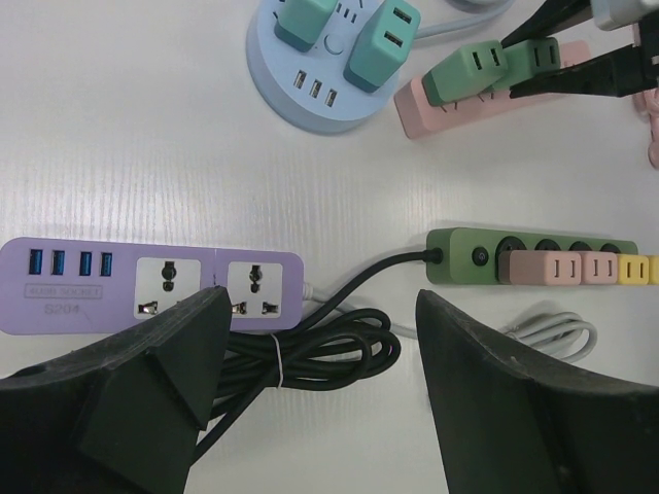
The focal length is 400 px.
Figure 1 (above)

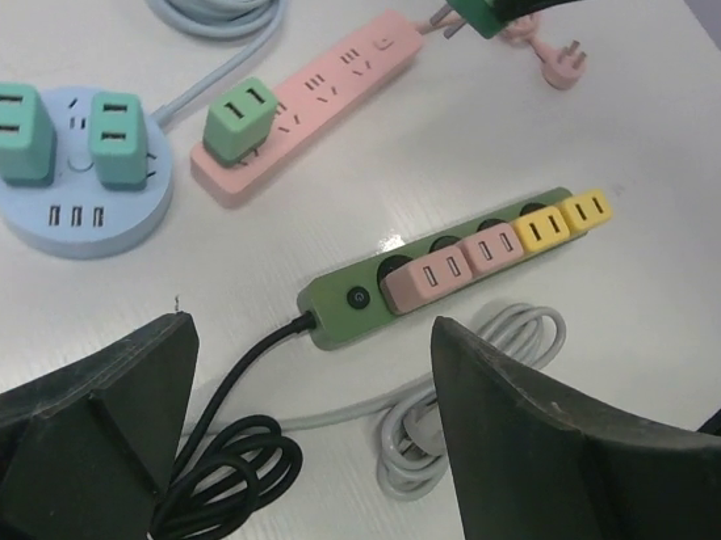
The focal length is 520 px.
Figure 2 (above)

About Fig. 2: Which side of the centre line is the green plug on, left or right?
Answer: Left
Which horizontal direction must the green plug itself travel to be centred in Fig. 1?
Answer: Left
